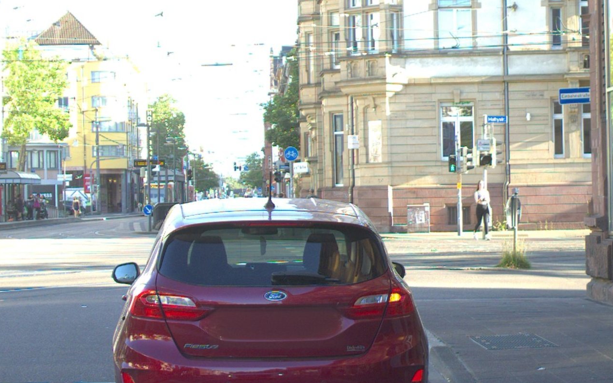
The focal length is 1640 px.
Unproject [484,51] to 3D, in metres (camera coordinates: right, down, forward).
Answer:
(6.34, -4.99, 58.70)

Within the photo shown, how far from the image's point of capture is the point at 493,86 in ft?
193

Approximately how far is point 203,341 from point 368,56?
169ft

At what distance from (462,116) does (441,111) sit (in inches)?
32.0

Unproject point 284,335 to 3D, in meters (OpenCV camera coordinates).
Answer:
(-0.11, 0.71, 8.18)

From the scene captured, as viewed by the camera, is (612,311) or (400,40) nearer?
(612,311)

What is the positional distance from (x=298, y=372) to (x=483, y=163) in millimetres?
49816

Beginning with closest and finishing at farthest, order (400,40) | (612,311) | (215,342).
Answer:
(215,342), (612,311), (400,40)

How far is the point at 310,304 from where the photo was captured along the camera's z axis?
26.9 feet

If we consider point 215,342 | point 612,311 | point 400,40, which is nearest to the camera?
point 215,342

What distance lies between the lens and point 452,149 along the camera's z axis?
5887cm

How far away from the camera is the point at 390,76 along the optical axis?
58729 millimetres

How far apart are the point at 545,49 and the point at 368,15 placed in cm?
654

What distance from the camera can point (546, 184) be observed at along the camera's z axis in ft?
191

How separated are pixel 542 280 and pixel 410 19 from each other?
32662 millimetres

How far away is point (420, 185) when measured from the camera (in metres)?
58.9

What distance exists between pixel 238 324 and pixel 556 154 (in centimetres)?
5099

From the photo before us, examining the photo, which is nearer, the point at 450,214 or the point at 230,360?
the point at 230,360

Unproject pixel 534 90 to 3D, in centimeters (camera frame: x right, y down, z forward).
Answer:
(814, -355, 5846)

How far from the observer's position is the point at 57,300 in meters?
22.3

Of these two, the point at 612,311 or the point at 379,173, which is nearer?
the point at 612,311

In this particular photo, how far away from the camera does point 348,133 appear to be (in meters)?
66.1

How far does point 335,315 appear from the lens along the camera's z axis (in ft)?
26.9
